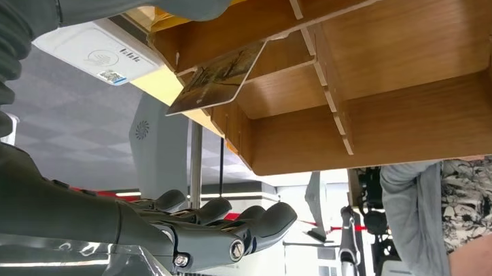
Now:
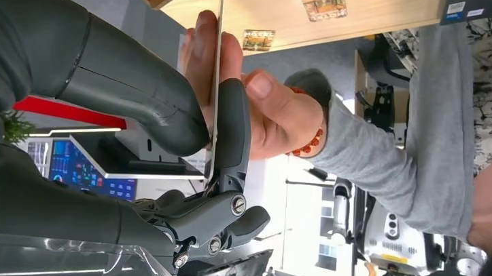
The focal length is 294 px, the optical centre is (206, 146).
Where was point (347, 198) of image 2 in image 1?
[353, 264]
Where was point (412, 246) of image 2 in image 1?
out of view
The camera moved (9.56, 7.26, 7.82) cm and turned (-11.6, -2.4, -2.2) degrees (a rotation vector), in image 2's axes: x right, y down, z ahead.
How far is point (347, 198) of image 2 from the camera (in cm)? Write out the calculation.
Same point in image 1: (353, 264)
Lens distortion: small
With the camera's turn undone = (353, 264) rotated by (11.6, 2.4, 2.2) degrees = (356, 206)
Parallax in x = 356 − 347 = 9 px, too small to triangulate
Estimated depth ≈ 174.8 cm
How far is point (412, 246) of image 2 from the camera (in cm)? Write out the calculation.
Same point in image 1: out of view, so can't triangulate
Estimated depth ≈ 146.7 cm
